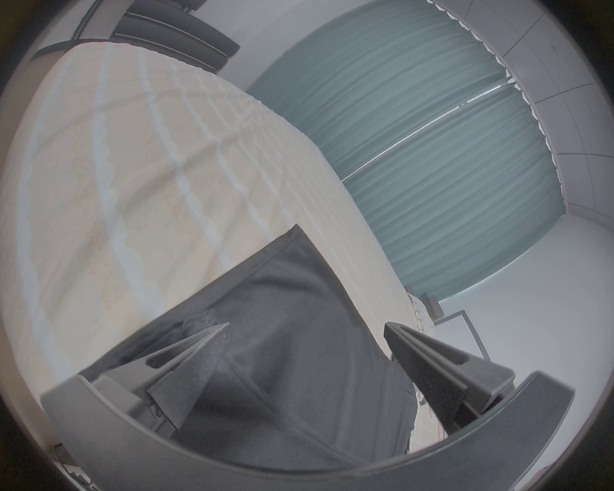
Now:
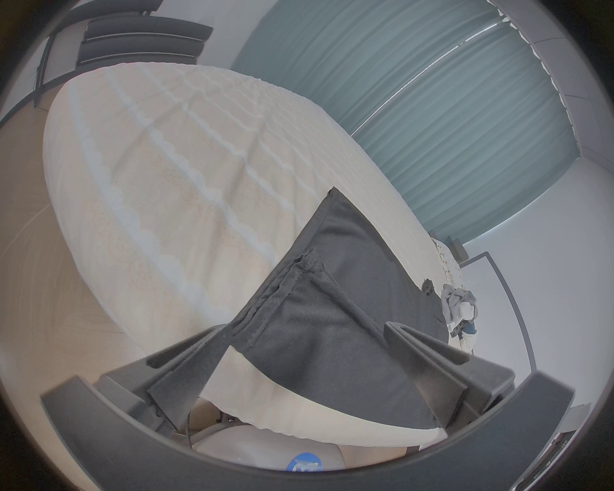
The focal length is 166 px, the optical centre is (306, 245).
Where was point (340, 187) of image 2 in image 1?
[307, 227]
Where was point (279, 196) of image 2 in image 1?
[208, 221]
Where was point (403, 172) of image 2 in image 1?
[388, 223]
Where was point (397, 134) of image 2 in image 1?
[387, 186]
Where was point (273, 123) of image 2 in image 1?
[250, 141]
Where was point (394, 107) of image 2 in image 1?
[388, 160]
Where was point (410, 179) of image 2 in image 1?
[393, 232]
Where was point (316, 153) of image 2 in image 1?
[291, 184]
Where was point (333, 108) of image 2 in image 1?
[330, 151]
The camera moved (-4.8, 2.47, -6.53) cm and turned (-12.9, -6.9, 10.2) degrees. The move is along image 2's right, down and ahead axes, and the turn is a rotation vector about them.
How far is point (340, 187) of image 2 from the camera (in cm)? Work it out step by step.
In image 1: (307, 227)
Lens distortion: small
Without the rotation = (307, 227) rotated by (12.9, 6.9, -10.2) degrees = (321, 186)
Parallax in x = 321 - 340 = -19 px
Pixels from centre = 321 - 306 = 15 px
Depth = (focal length * move right - pixels from centre * move ahead) / parallax = (166 * (-4.8) - 15 * (-6.53)) / (-19) = (-796.8 - (-97.95)) / (-19) = -698.85 / (-19) = 36.8 cm
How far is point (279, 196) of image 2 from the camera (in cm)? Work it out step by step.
In image 1: (208, 221)
Lens distortion: too large to triangulate
Depth by eye ~ 21.7 cm
